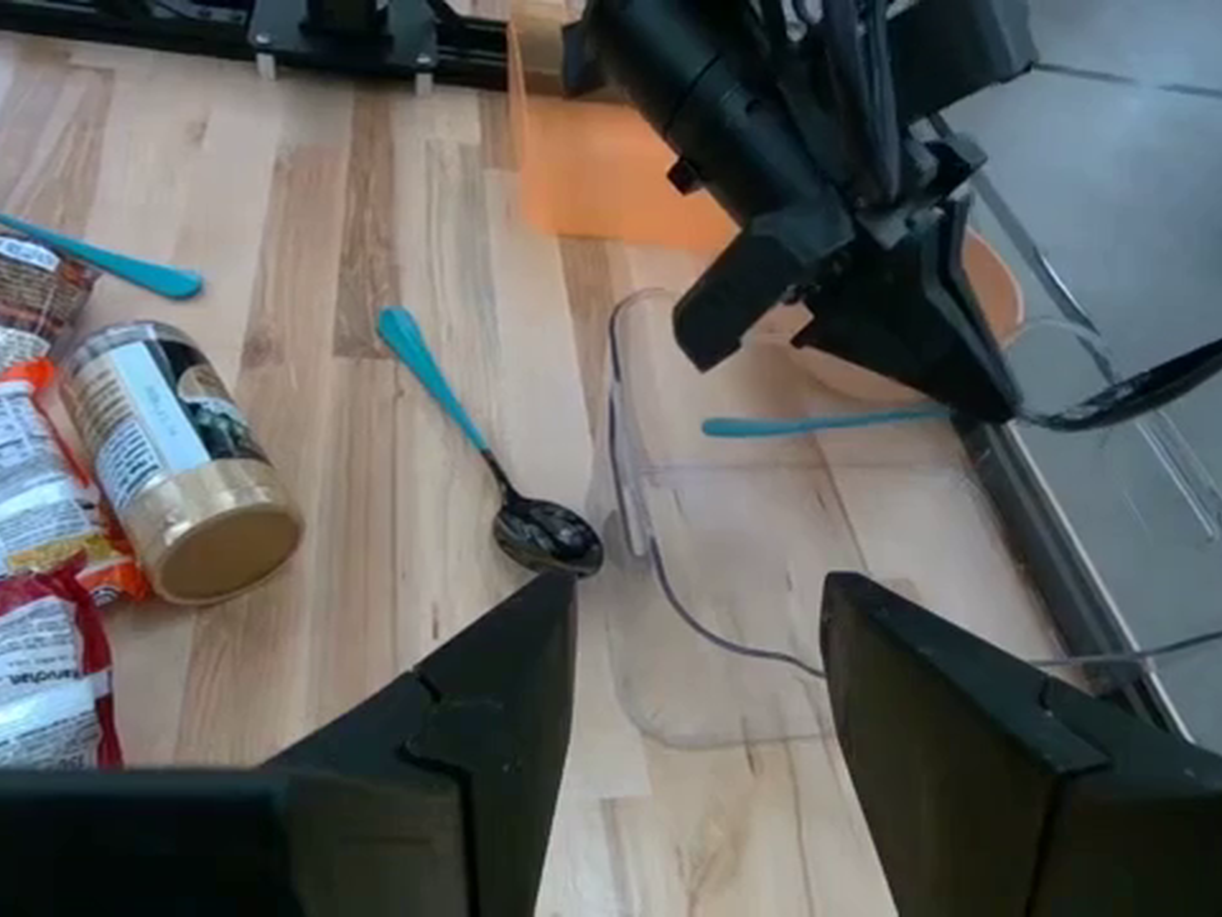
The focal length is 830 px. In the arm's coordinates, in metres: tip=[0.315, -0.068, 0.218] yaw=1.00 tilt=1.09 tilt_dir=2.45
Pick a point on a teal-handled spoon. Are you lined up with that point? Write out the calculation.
Teal-handled spoon: at (1134, 393)
Spot straight below the gripper: below the image
Offset right in the image ≈ 0.166 m
Offset up in the image ≈ 0.132 m
Image right, in the arm's axes = (cos(yaw), sin(yaw)) = (cos(1.00), sin(1.00)) = (0.540, 0.841)
Image up, in the arm's axes = (-sin(yaw), cos(yaw)) = (-0.841, 0.540)
Move = offset right * image right + offset up * image up = 0.166 * (0.540, 0.841) + 0.132 * (-0.841, 0.540) = (-0.021, 0.211) m
Goal = tip + move = (0.315, -0.068) + (-0.021, 0.211) = (0.294, 0.143) m
Distance to move = sqrt((-0.021)^2 + 0.211^2) = 0.212 m
Lined up (within 0.02 m)? 0.212 >= 0.02, so no
